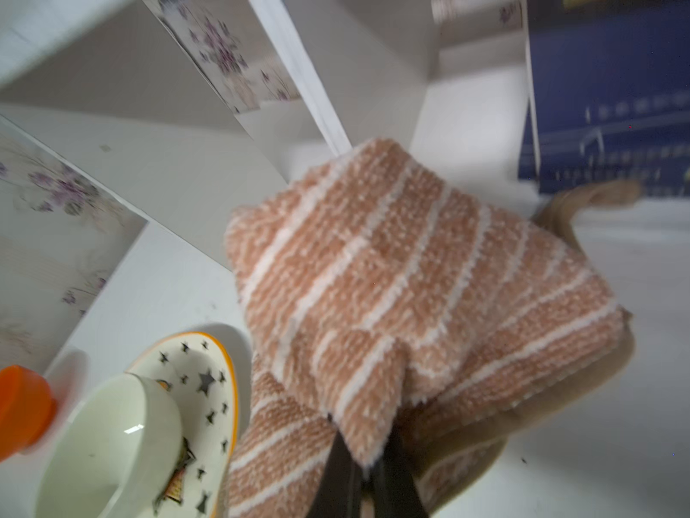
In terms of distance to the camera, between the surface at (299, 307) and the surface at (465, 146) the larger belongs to the surface at (465, 146).
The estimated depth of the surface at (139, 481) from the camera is 21.9 centimeters.
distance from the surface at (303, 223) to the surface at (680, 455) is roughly 24.1 centimeters
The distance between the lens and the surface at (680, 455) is 15.3 centimeters.
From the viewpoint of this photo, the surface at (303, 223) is 7.4 centimeters away.
